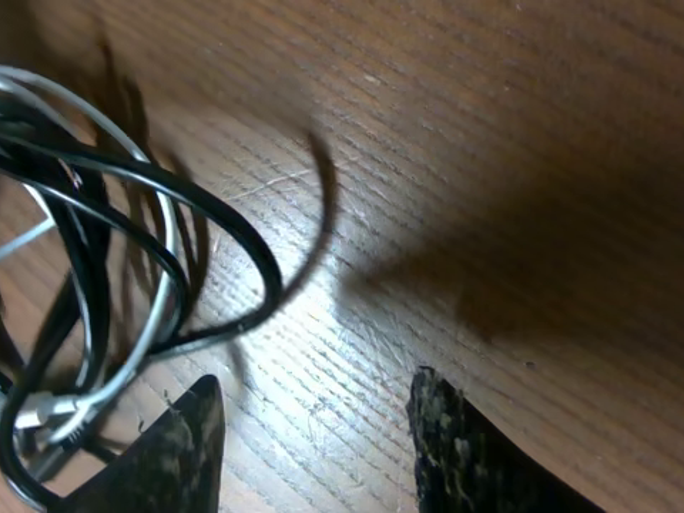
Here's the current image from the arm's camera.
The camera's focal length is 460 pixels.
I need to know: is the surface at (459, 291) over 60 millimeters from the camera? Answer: yes
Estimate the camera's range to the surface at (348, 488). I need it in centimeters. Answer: 13.3 centimeters
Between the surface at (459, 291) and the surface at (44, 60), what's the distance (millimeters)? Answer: 136 millimeters
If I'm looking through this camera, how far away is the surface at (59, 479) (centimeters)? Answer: 17.1 centimeters
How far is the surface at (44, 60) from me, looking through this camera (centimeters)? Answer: 13.1 centimeters
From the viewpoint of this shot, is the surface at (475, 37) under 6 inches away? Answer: yes
